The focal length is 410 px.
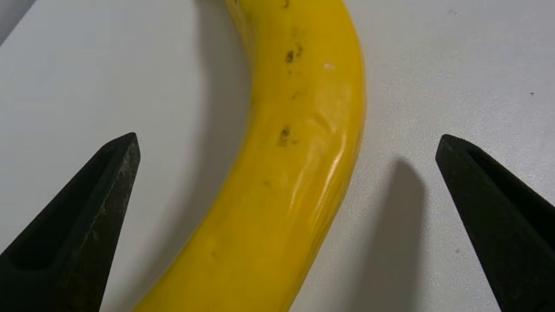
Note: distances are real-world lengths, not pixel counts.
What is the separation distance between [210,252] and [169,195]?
0.058 meters

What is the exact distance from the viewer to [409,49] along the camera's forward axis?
16.2 cm

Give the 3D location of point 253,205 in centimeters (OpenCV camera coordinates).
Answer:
(-0.6, 1.2, 9.5)

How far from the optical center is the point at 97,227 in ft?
0.281

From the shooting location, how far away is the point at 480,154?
4.32 inches

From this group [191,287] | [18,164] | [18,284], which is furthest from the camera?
[18,164]

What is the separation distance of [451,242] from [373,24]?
0.088 metres

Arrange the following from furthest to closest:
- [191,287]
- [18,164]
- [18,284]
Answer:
[18,164] → [191,287] → [18,284]

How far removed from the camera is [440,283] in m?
0.141

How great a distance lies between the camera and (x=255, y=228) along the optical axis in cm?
9.3

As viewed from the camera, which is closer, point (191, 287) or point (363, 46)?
point (191, 287)

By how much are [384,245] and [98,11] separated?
14.0cm

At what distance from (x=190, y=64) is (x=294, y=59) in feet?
0.208

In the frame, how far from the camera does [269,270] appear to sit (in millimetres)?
92

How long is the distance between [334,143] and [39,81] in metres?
0.118

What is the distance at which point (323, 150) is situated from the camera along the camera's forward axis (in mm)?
100

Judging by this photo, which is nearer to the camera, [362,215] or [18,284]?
[18,284]

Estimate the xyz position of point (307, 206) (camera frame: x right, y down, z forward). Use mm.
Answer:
(7, 12, 97)

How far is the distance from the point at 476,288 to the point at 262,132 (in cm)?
9.5

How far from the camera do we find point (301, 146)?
0.326 feet

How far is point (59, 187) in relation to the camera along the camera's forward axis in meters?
0.142

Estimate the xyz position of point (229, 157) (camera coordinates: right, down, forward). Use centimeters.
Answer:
(-1.7, 0.1, 14.7)
